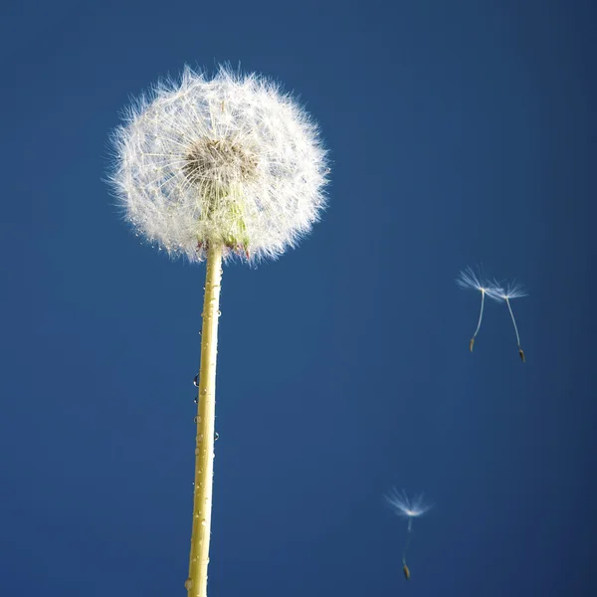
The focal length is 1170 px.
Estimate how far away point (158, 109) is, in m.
0.244
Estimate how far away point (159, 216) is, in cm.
23.7
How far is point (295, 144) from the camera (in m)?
0.250
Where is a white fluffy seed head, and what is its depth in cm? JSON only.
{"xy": [219, 167], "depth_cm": 23.0}
